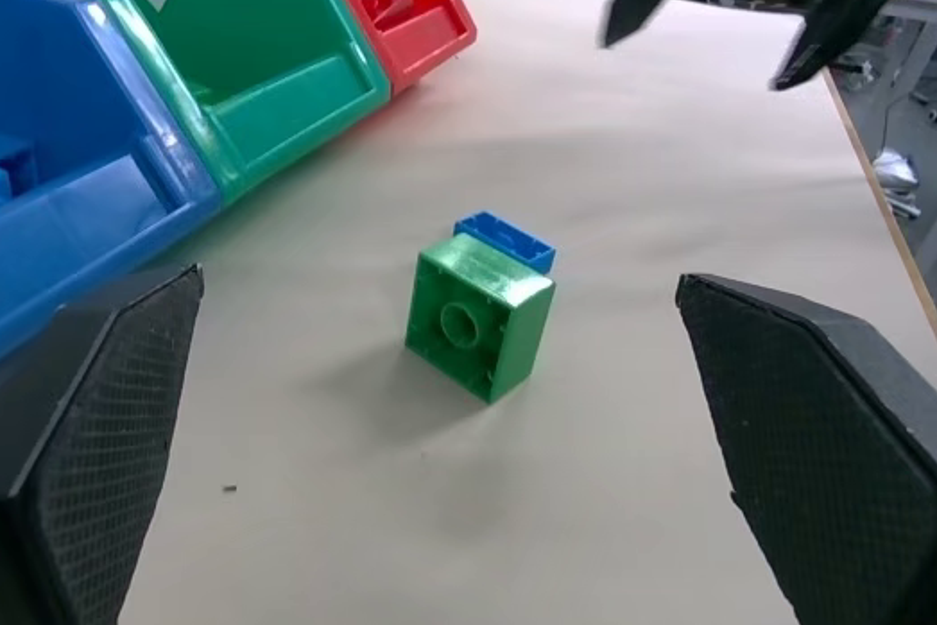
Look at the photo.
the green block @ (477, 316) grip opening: 3.5 centimeters
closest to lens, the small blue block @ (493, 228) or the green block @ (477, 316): The green block
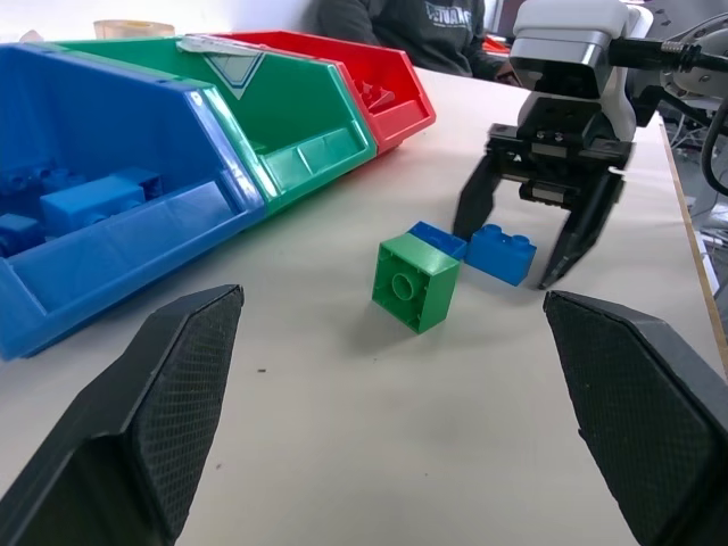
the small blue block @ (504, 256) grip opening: 3.0 centimeters
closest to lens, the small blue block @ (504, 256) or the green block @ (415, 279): The green block
